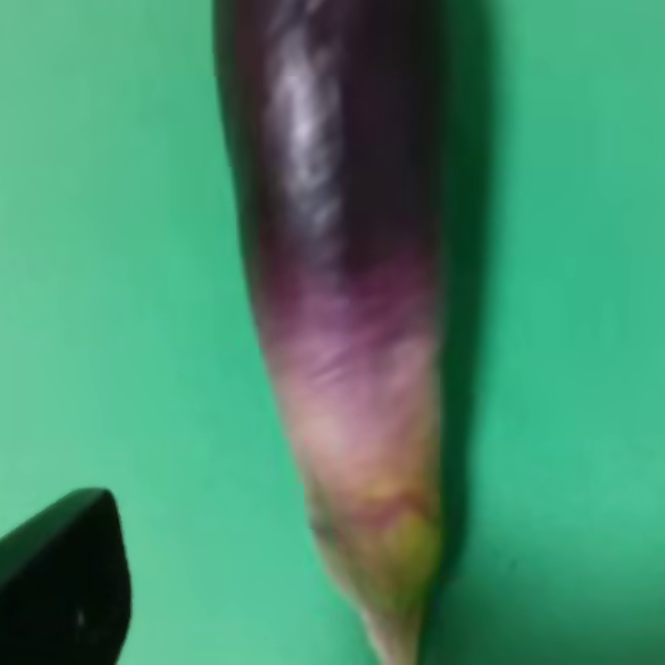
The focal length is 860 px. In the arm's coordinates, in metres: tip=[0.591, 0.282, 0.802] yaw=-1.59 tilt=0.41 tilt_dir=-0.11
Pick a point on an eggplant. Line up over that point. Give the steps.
Eggplant: pixel (348, 299)
Spot straight below the gripper: (450, 469)
Error right in the image ≈ -0.020 m
Error up in the image ≈ 0.037 m
Image right, in the arm's axes = (cos(yaw), sin(yaw)) = (cos(-1.59), sin(-1.59)) = (-0.019, -1.000)
Image up, in the arm's axes = (-sin(yaw), cos(yaw)) = (1.000, -0.019)
Move = error right × image right + error up × image up = -0.020 × (-0.019, -1.000) + 0.037 × (1.000, -0.019) = (0.037, 0.019) m
Target = tip + move = (0.591, 0.282) + (0.037, 0.019) = (0.628, 0.301) m
Length of the move = √(0.037² + 0.019²) = 0.042 m
Lined up to begin with (within 0.02 m)? 0.042 ≥ 0.02, so no
